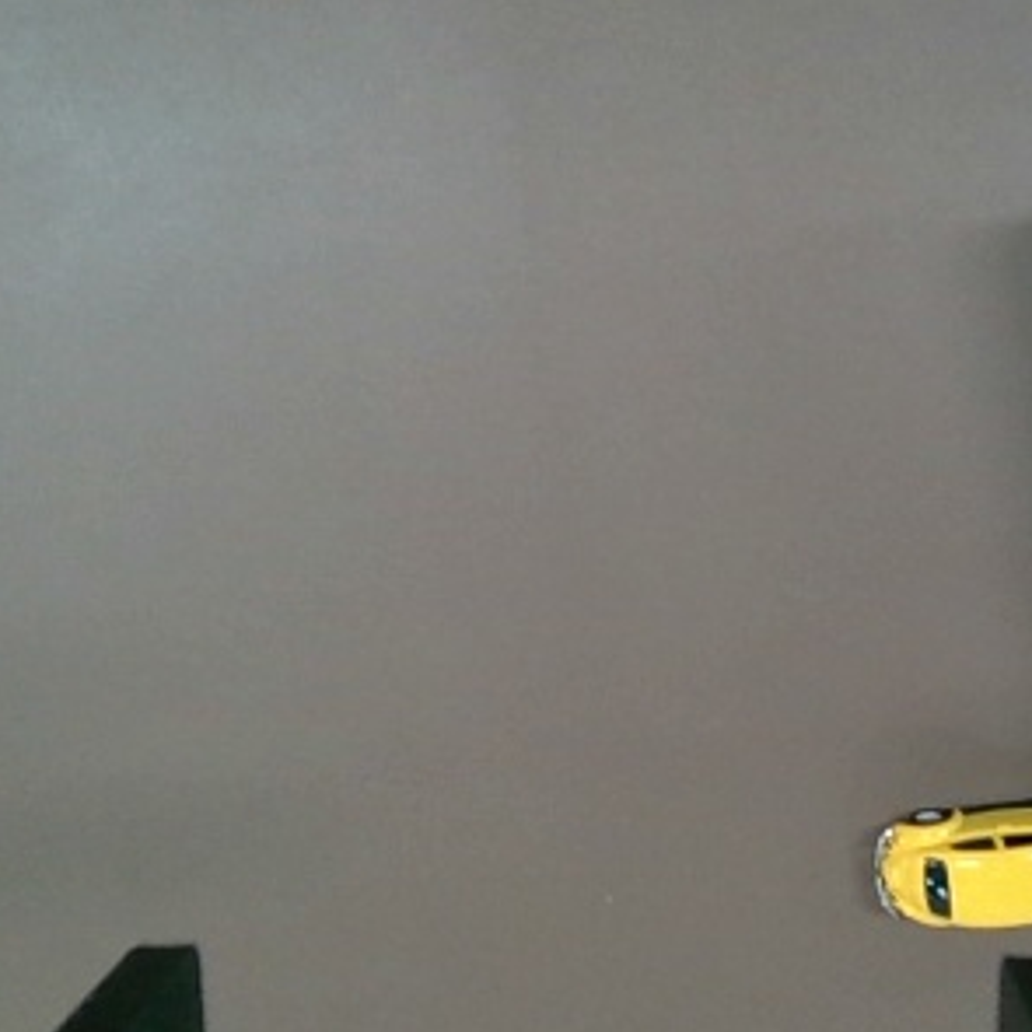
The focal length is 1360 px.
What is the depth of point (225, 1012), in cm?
61.0
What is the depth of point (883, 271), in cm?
55.2
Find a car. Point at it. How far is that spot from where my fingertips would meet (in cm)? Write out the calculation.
Where the fingertips would meet: pixel (615, 984), depth ~ 16.4 cm
Car: pixel (1002, 862), depth ~ 56.0 cm
Forward = object depth - fingertip depth = 56.0 - 16.4 = 39.6 cm
Right of the fingertips ~ 13.4 cm
Down from the fingertips ~ 9.4 cm
Distance = sqrt(forward**2 + right**2 + down**2) = sqrt(39.6**2 + 13.4**2 + 9.4**2) = 42.8 cm
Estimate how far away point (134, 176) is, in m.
0.55
